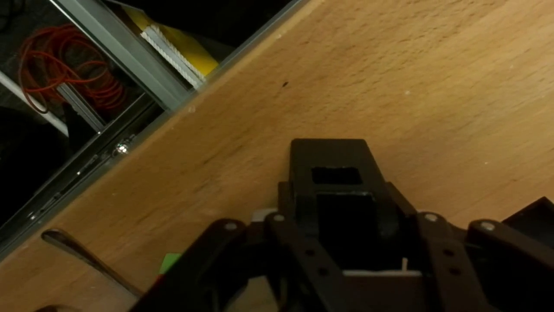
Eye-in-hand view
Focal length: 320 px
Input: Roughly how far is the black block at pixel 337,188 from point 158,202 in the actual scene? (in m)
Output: Approx. 0.136m
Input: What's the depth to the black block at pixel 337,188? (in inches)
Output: Approx. 5.7in
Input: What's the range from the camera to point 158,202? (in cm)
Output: Approx. 22.1cm
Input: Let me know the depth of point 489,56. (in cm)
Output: Approx. 16.3cm
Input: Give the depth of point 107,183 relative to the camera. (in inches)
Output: Approx. 8.5in
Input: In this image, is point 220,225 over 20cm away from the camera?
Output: No
